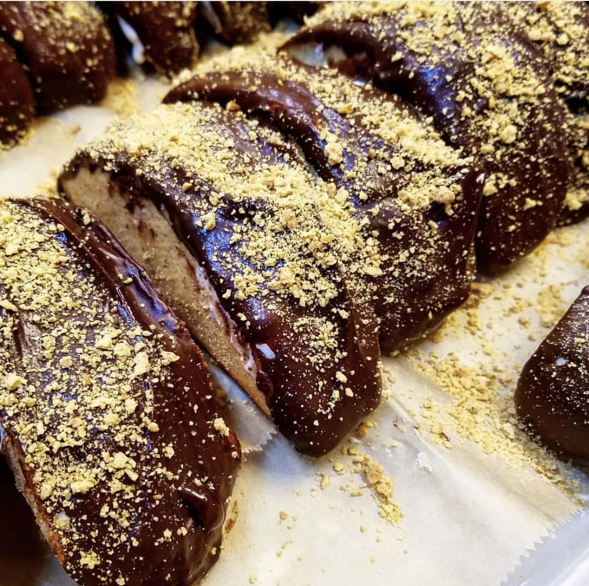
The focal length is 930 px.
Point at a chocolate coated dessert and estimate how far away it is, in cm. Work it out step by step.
Position in the image: (246, 258)
Endpoints: (135, 117), (369, 411)
Apparent size = sqrt((369 - 135)**2 + (411 - 117)**2) = 376 px
Physical size ~ 8.0 cm
Depth = focal length * physical size / apparent size = 930 * 8.0 / 376 = 19.8 cm
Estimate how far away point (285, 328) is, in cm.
19.2
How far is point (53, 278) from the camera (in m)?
0.185
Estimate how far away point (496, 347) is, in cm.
23.1
